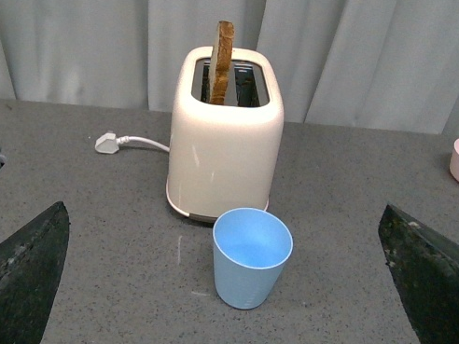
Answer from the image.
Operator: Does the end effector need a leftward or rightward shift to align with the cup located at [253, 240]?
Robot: right
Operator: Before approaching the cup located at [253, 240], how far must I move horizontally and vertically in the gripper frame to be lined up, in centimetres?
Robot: right by 6.3 centimetres, down by 22.8 centimetres
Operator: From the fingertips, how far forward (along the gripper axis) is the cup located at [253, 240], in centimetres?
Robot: about 22.6 centimetres
